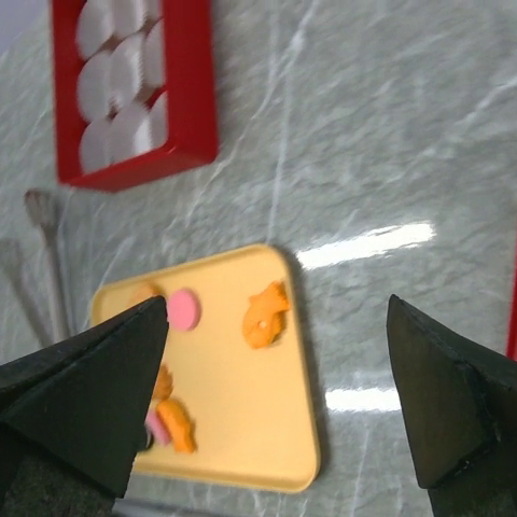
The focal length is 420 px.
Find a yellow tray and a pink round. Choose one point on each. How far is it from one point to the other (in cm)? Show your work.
Yellow tray: pixel (246, 399), depth ≈ 40.8 cm
Pink round: pixel (184, 311), depth ≈ 44.7 cm
Gap across the image ≈ 10.5 cm
Depth gap = 44.7 − 40.8 = 3.9 cm
Straight-line distance = √(gap across the image² + depth gap²) = √(10.5² + 3.9²) = 11.2 cm
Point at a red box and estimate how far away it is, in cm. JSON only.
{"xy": [191, 145], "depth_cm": 40.4}
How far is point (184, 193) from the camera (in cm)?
46.2
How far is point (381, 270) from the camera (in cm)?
33.7
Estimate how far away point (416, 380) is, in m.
0.113
